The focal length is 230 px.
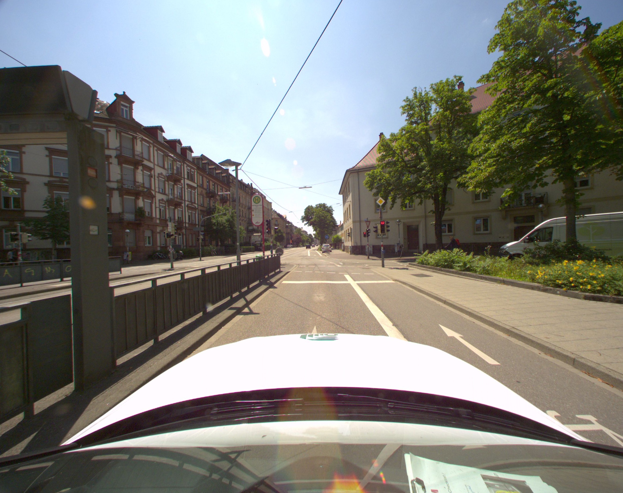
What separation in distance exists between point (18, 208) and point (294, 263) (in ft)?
106

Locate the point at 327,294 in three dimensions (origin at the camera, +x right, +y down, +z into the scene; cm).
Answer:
(37, 149, 710)

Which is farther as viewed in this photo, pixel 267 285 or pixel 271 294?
pixel 267 285

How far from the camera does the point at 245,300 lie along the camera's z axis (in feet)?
20.0

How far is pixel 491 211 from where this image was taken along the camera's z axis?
2180 centimetres

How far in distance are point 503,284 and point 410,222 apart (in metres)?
19.9

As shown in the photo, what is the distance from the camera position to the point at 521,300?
17.6ft

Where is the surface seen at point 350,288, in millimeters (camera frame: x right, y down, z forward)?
(1205, 1512, 8135)

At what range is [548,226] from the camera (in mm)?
11511

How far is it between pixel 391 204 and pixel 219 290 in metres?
24.8

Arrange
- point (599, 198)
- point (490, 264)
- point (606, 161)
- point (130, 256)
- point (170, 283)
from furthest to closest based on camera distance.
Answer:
point (130, 256)
point (599, 198)
point (490, 264)
point (606, 161)
point (170, 283)

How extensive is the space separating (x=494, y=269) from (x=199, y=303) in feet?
33.0

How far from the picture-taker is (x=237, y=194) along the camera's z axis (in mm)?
7267

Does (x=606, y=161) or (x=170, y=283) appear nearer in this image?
(x=170, y=283)

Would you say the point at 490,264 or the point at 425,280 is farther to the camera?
the point at 490,264

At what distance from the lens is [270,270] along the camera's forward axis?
1094 cm

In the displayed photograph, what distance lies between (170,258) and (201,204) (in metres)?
18.1

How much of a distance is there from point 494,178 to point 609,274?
15.8 feet

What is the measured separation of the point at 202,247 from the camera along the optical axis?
3574 cm

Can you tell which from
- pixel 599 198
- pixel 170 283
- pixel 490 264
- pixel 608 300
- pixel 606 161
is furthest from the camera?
pixel 599 198

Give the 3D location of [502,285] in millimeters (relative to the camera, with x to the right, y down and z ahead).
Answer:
(5641, 1214, 7060)

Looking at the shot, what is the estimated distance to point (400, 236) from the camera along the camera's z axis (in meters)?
26.7

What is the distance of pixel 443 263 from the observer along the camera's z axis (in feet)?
37.2
